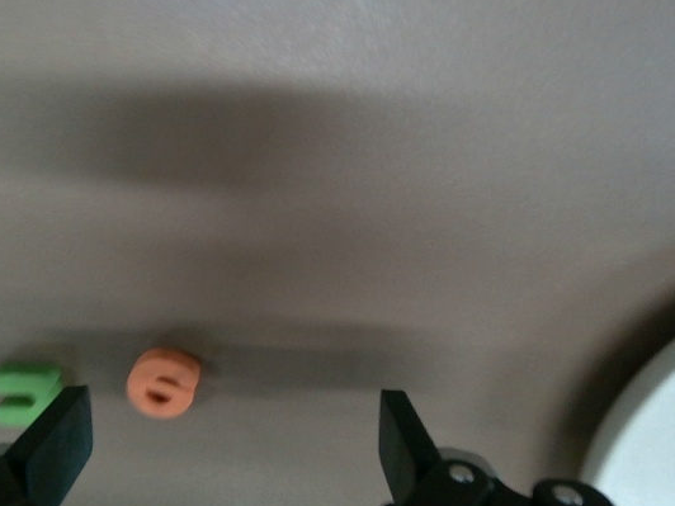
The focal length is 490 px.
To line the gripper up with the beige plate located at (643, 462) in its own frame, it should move 15.7 centimetres to the right and 3.8 centimetres down.
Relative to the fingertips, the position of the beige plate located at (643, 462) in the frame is lower.
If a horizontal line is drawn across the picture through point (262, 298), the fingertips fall below it.
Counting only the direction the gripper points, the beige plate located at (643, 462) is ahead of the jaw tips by 2.1 centimetres.
